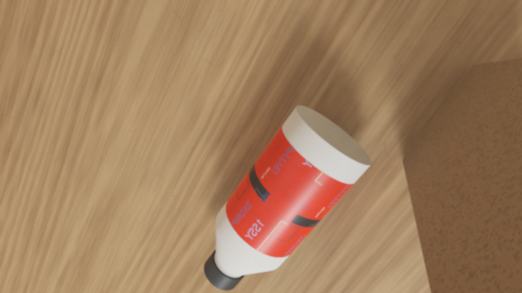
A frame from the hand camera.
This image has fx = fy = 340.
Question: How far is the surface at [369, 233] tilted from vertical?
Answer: 90°.

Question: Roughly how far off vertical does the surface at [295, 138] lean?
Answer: 58°.

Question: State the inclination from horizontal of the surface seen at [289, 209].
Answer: 15°.

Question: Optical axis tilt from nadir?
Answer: 23°.

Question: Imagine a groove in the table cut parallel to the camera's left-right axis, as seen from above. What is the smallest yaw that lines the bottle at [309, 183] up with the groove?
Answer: 54°.

